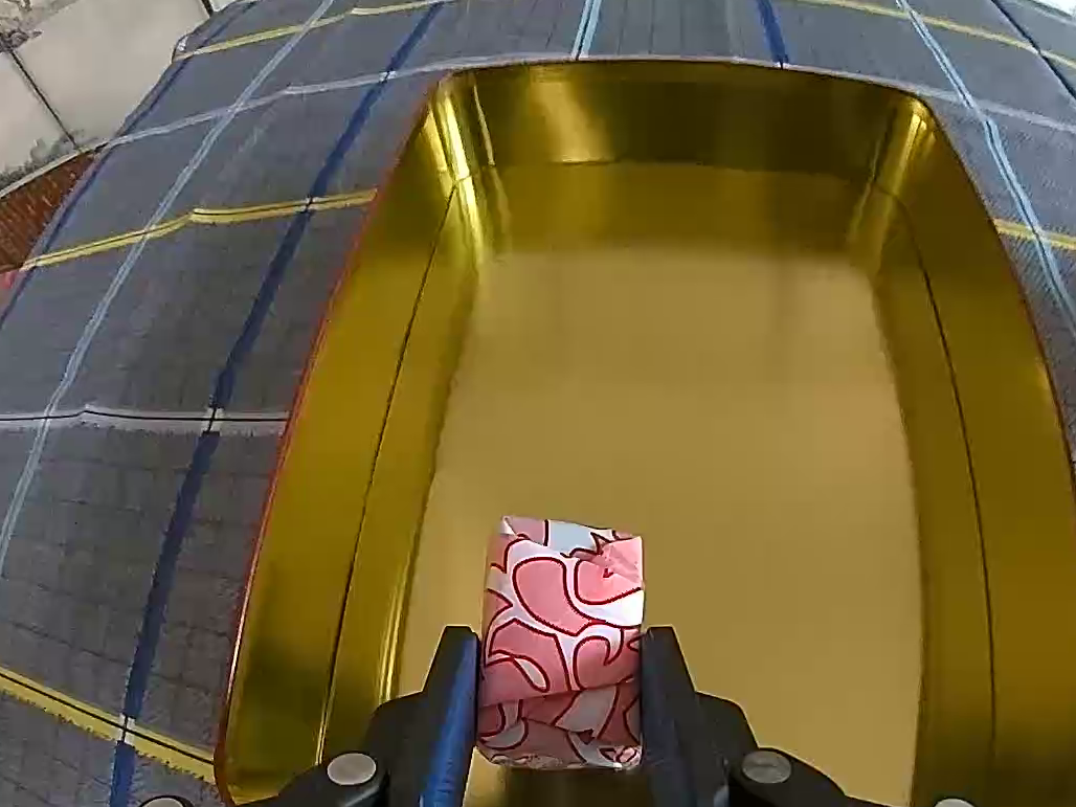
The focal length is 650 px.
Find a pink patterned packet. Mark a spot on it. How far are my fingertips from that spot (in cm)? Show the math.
Where the fingertips would meet: at (559, 649), depth ≈ 13.1 cm
Pink patterned packet: at (565, 589), depth ≈ 12.2 cm
Forward = object depth − fingertip depth = 12.2 − 13.1 = -0.9 cm
Right of the fingertips ≈ 0.1 cm
Down from the fingertips ≈ -1.4 cm
Distance = √(forward² + right² + down²) = √((-0.9)² + 0.1² + (-1.4)²) = 1.7 cm
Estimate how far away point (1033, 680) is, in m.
0.115
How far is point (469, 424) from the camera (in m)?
0.189
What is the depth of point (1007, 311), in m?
0.137
